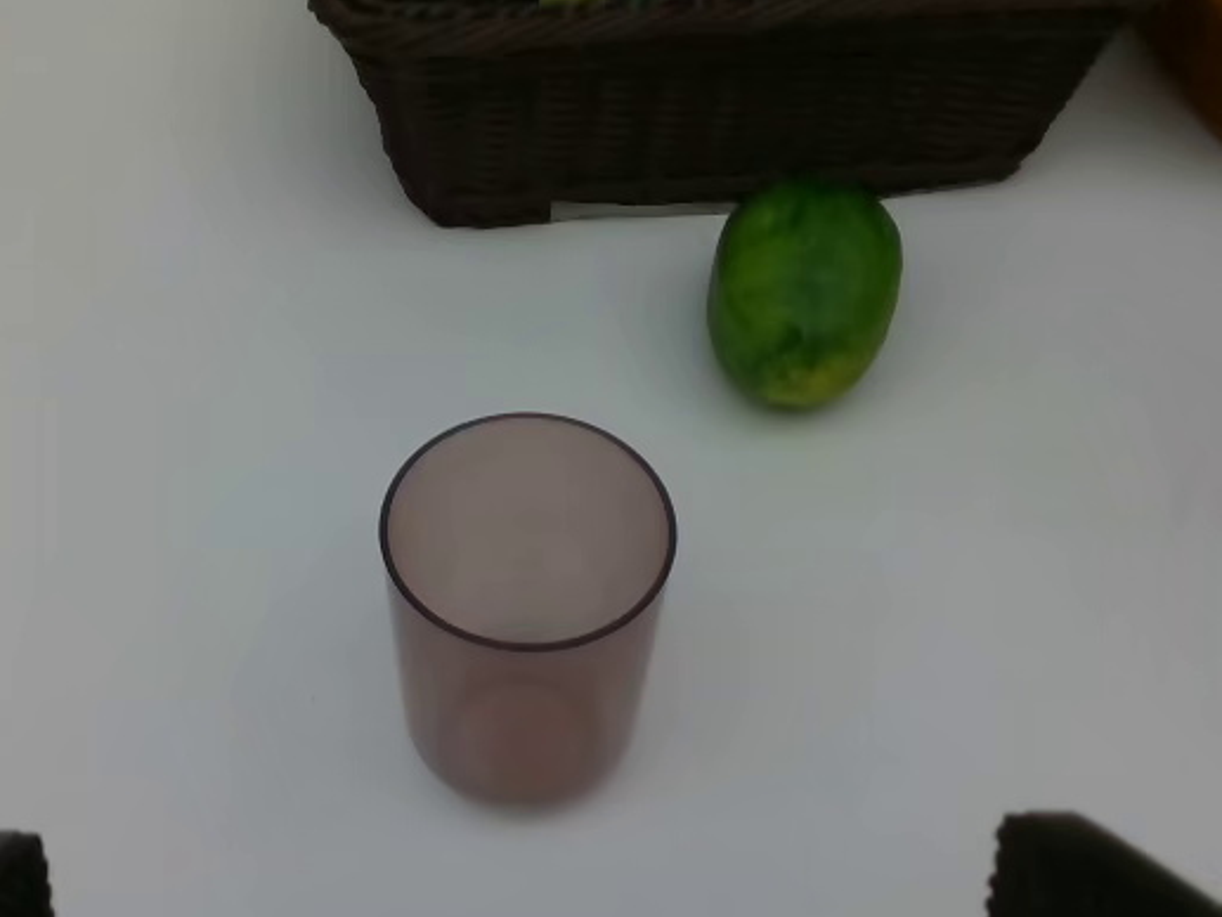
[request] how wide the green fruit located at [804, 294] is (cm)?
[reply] Looks like 5.8 centimetres.
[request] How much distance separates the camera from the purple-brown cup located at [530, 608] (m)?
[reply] Looks like 0.389 metres.
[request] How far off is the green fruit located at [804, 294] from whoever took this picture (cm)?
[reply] Its depth is about 44.8 centimetres.
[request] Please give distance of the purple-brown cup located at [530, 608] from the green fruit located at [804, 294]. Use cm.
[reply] Close to 14.1 centimetres.
